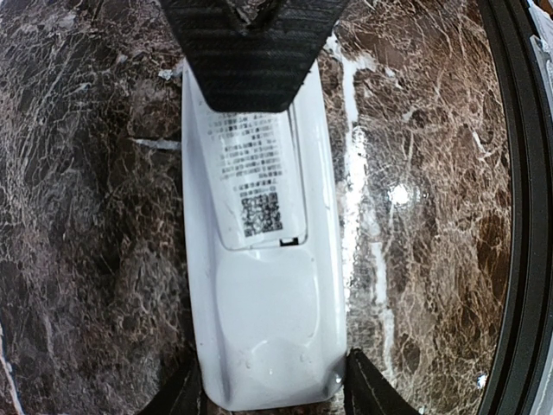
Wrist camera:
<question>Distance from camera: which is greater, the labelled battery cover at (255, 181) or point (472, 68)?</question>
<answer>point (472, 68)</answer>
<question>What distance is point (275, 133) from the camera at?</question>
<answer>3.1 inches</answer>
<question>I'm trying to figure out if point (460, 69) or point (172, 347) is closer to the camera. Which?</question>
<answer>point (172, 347)</answer>
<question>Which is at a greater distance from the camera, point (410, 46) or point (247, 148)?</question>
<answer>point (410, 46)</answer>
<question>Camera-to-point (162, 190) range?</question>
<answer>4.0 inches</answer>
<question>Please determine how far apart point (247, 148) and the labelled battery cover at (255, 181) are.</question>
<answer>0.4 inches</answer>
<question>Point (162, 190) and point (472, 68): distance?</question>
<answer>6.7 inches</answer>
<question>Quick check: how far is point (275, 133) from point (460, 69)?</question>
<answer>4.9 inches</answer>
